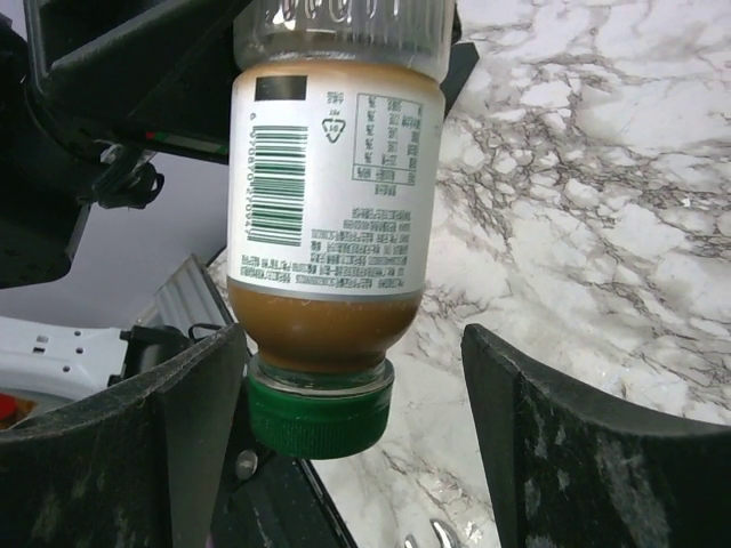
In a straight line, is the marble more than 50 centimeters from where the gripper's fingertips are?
No
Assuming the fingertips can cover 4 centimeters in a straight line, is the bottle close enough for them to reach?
No
